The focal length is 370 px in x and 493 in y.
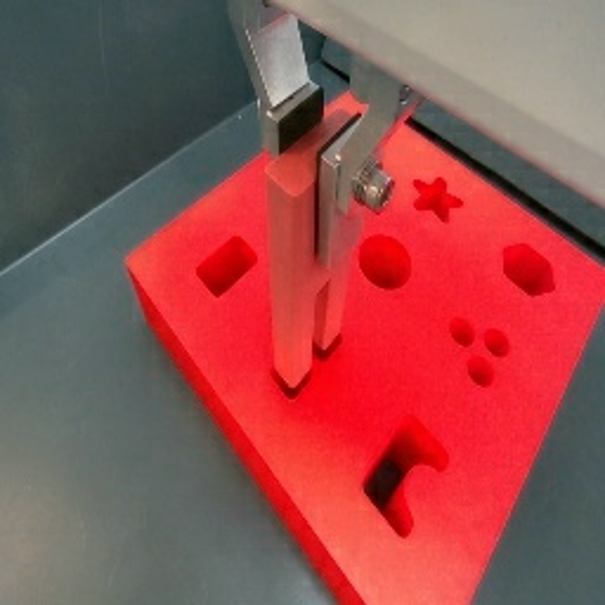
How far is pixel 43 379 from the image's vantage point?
0.246 m

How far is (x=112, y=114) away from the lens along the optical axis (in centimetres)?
30.6

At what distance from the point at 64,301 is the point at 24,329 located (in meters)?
0.029

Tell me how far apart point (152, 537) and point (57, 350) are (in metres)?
0.124

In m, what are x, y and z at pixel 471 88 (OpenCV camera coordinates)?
(0.033, -0.030, 0.068)

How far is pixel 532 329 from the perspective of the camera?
21.9 cm

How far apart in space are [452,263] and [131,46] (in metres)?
0.281

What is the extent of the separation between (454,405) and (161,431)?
17.5 centimetres

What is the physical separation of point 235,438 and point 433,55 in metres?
0.180

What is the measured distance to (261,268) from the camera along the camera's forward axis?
232 millimetres

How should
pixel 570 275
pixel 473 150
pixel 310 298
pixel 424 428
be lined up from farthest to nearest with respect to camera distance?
pixel 473 150, pixel 570 275, pixel 424 428, pixel 310 298

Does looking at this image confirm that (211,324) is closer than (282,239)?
No

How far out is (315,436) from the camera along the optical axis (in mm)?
184

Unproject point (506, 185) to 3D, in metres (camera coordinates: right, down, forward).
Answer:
(0.204, -0.085, 0.353)

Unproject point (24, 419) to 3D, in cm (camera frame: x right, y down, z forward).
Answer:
(-17.3, 5.6, 23.3)

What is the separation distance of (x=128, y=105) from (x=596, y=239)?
0.410 m

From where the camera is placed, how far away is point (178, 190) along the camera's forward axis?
13.20 inches

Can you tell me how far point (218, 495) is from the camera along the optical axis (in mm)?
217

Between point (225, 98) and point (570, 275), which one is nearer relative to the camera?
point (570, 275)

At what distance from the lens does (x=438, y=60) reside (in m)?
0.070

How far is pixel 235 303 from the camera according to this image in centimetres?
22.0

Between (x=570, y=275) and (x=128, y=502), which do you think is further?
(x=570, y=275)

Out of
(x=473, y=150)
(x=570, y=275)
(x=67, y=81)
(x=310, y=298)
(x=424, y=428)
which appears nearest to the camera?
(x=310, y=298)
